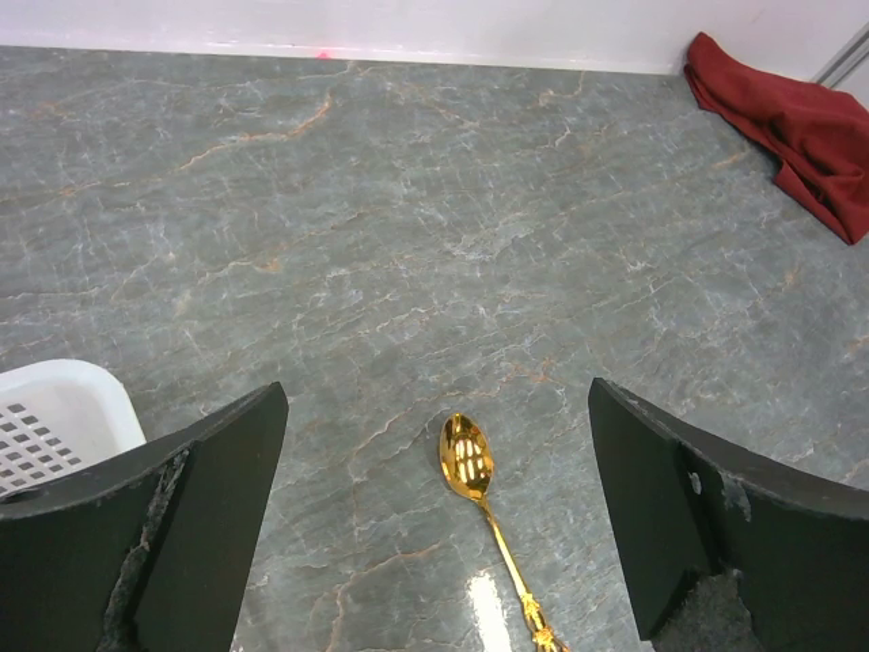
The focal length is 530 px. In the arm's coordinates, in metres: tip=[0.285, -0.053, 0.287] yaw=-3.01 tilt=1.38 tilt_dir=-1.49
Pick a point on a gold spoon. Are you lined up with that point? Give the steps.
Gold spoon: at (466, 458)
Spot straight below the gripper: (359, 532)
Error right in the image ≈ 0.073 m
Error up in the image ≈ 0.050 m
Image right, in the arm's axes = (cos(yaw), sin(yaw)) = (cos(-3.01), sin(-3.01)) = (-0.991, -0.131)
Image up, in the arm's axes = (-sin(yaw), cos(yaw)) = (0.131, -0.991)
Move = error right · image right + error up · image up = 0.073 · (-0.991, -0.131) + 0.050 · (0.131, -0.991) = (-0.066, -0.059) m
Goal = tip + move = (0.285, -0.053) + (-0.066, -0.059) = (0.219, -0.112) m
Length of the move = √((-0.066)² + (-0.059)²) = 0.089 m
Lined up (within 0.02 m)? 0.089 ≥ 0.02, so no
